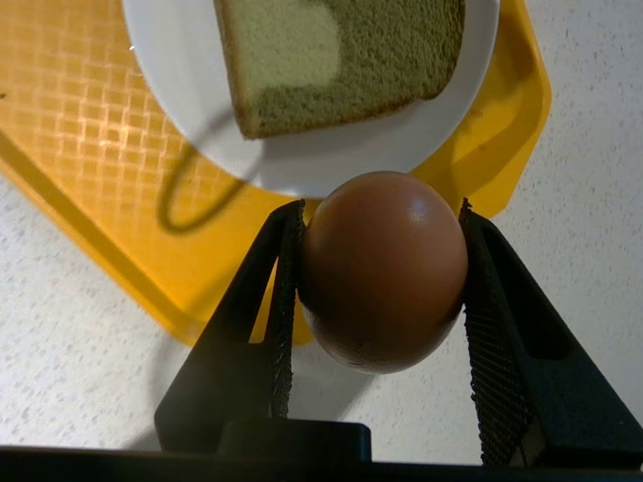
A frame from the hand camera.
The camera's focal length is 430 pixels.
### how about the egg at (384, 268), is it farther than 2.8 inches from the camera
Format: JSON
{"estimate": true}

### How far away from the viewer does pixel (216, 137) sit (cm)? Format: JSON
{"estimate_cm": 24}

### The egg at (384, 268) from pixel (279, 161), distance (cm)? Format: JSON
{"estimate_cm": 18}

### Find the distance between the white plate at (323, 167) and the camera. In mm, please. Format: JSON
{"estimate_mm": 260}

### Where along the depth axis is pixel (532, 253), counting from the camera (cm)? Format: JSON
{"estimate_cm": 34}

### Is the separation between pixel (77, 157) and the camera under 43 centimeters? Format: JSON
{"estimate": true}

